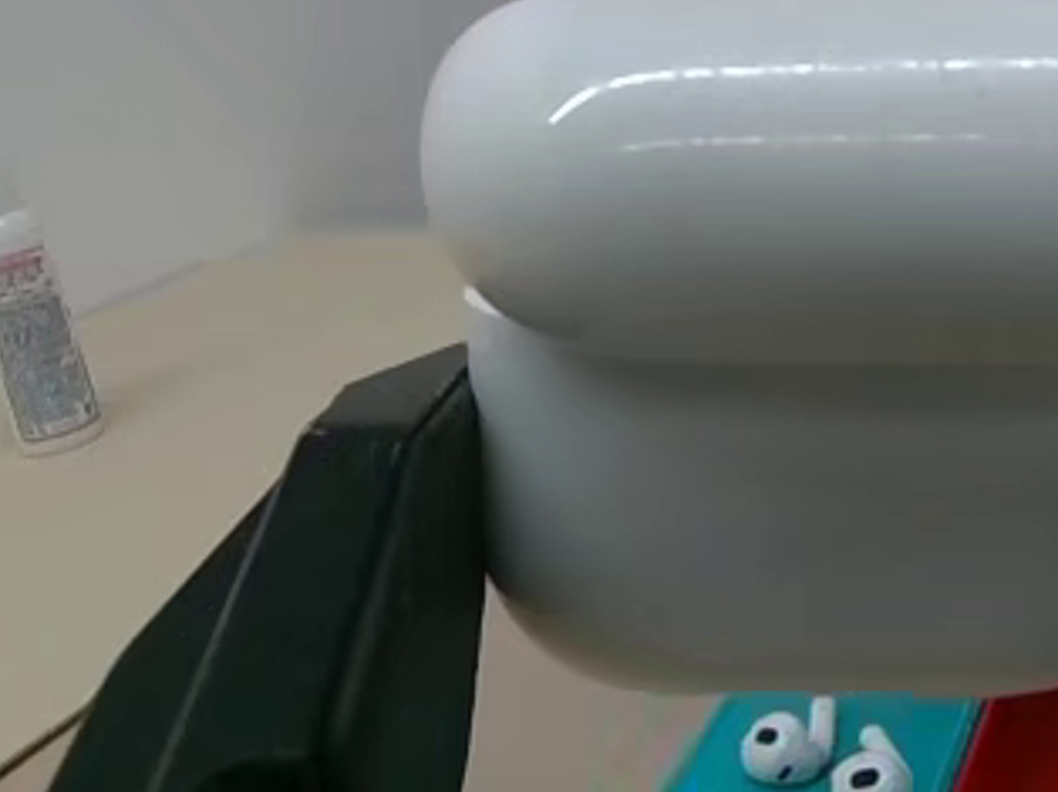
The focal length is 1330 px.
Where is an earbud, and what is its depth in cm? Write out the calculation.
Location: (783, 753)
Edge pixels: (746, 741), (833, 741)
Apparent size = 833 - 746 = 87 px
Real size ~ 1.9 cm
Distance = focal length * real size / apparent size = 1330 * 1.9 / 87 = 29.0 cm
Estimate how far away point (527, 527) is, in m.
0.090
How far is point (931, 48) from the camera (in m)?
0.075
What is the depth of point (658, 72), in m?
0.074
